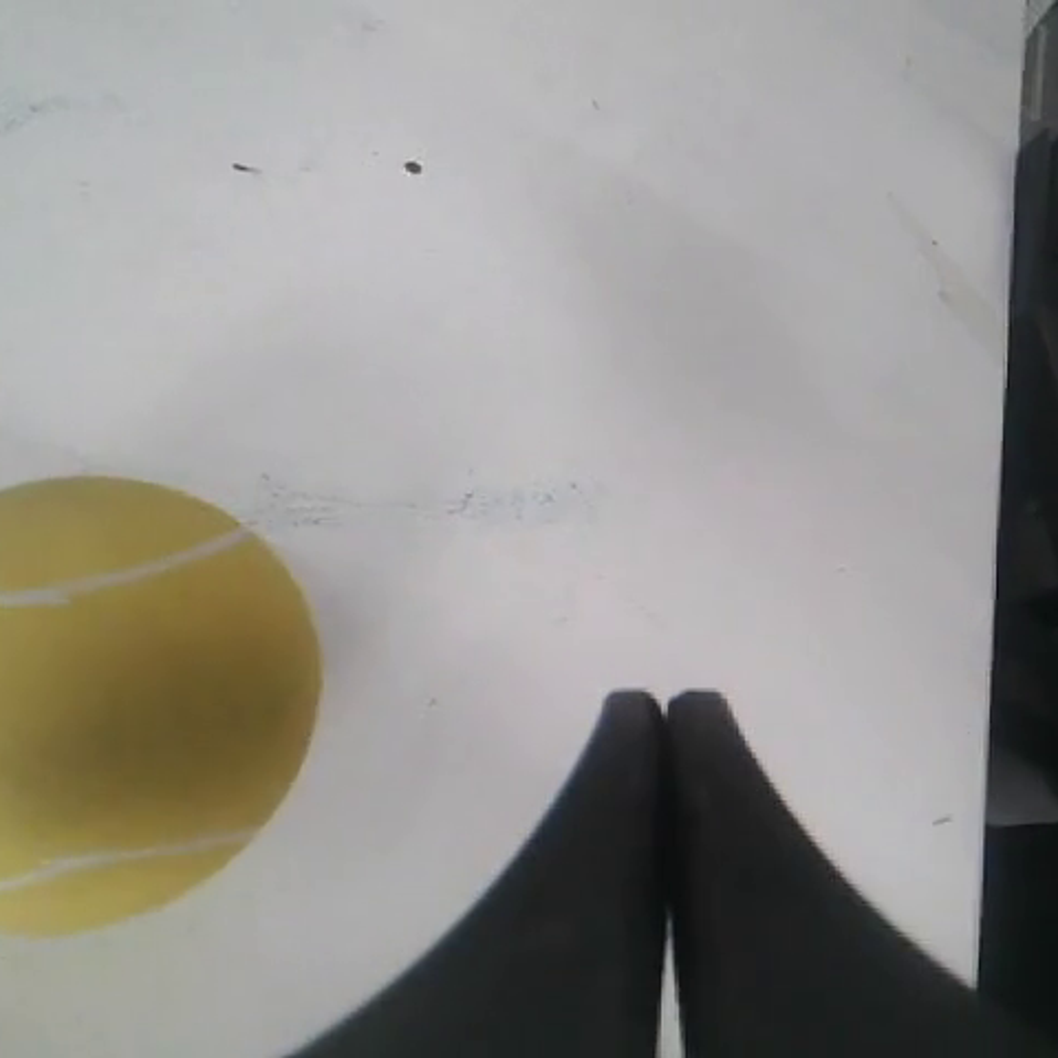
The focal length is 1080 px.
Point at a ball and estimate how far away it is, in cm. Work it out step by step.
Pixel: (133, 662)
Edges: (133, 481), (133, 913)
Size in the image = 913 - 481 = 432 px
True size: about 5.3 cm
Depth = focal length * true size / size in the image = 1080 * 5.3 / 432 = 13.2 cm
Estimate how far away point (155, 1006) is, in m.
0.150
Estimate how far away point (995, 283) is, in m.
0.373
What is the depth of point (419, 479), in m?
0.217
